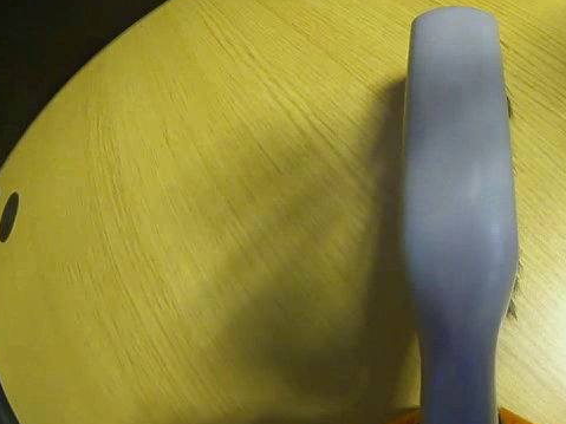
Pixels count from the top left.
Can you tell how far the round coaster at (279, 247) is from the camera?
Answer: can't see any round coaster
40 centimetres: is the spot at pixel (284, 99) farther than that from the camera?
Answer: no
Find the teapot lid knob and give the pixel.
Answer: not visible
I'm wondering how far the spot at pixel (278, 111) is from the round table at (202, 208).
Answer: ~7.3 centimetres
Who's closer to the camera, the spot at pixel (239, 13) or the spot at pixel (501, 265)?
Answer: the spot at pixel (501, 265)
